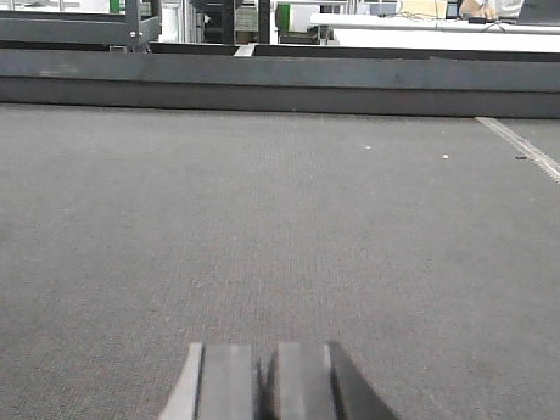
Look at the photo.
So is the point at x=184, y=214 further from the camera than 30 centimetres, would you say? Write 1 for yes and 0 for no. 1
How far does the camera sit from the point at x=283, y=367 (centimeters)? approximately 10.0 centimetres
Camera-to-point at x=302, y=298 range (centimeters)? approximately 44.2 centimetres
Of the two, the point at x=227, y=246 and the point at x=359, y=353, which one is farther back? the point at x=227, y=246
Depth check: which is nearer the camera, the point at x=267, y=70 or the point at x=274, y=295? the point at x=274, y=295
